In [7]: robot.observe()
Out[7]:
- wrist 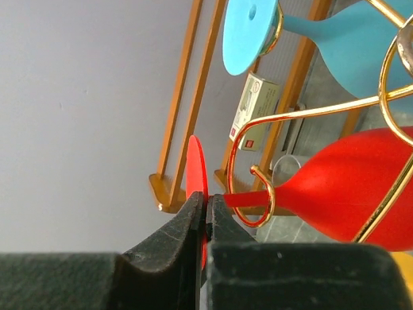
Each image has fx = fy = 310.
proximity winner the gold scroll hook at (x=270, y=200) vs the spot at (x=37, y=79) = the gold scroll hook at (x=270, y=200)
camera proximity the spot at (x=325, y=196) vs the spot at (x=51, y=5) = the spot at (x=325, y=196)
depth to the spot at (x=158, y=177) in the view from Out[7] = 51.3cm
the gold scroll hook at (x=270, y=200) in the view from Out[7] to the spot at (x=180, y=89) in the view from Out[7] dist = 33.3cm
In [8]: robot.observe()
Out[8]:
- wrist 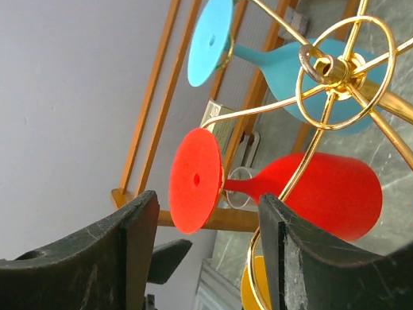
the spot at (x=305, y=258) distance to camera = 7.1cm
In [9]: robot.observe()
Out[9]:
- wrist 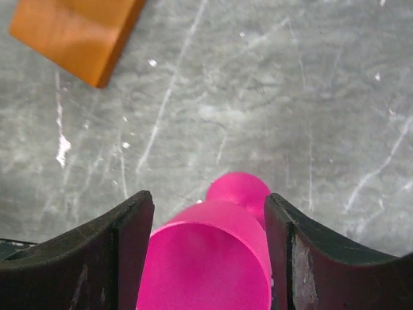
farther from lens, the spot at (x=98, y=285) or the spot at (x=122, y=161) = the spot at (x=122, y=161)
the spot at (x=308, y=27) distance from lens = 29.1cm
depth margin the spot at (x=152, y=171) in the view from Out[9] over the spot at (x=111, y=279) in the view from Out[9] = 25.7cm
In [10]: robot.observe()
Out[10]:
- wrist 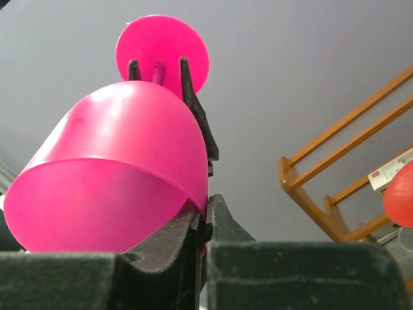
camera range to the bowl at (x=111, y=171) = 17.3cm
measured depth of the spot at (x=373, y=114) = 47.7cm
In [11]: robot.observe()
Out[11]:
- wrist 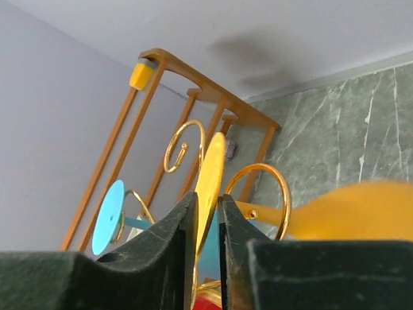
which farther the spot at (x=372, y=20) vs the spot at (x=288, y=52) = the spot at (x=288, y=52)
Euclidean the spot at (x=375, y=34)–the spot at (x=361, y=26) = 2.9cm
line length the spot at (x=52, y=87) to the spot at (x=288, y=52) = 52.4cm
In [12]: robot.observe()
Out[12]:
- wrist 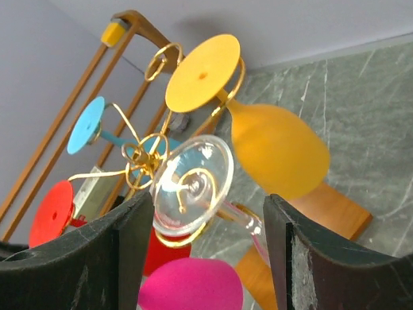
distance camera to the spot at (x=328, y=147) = 53.8cm
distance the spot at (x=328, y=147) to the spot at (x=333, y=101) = 9.6cm
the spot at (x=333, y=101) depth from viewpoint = 57.5cm
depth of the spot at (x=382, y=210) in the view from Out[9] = 29.7cm
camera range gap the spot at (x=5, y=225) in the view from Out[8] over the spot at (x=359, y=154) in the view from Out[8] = 12.8cm
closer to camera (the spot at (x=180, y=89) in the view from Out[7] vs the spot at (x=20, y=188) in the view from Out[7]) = the spot at (x=180, y=89) in the view from Out[7]
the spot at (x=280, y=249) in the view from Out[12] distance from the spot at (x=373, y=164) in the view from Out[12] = 43.8cm
